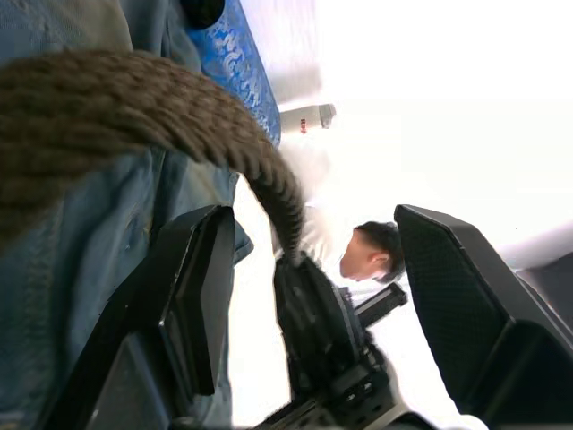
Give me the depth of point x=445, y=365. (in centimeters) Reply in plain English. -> Along the camera's viewing axis, point x=445, y=365 is 7.3 centimeters out.
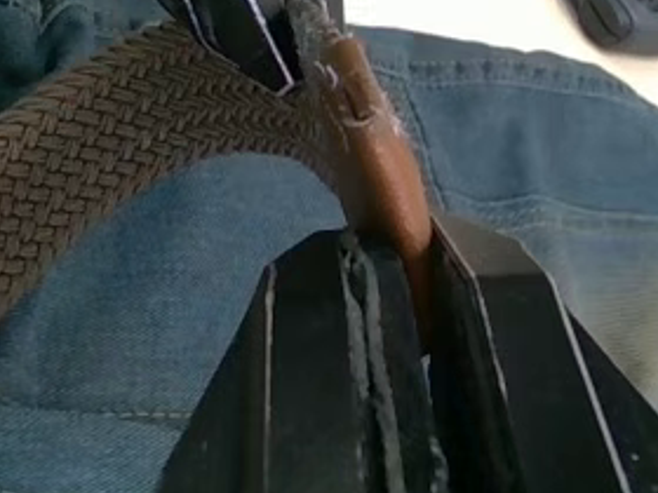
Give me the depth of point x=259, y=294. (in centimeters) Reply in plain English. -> Along the camera's viewing axis, point x=259, y=294 is 7.6 centimeters out.
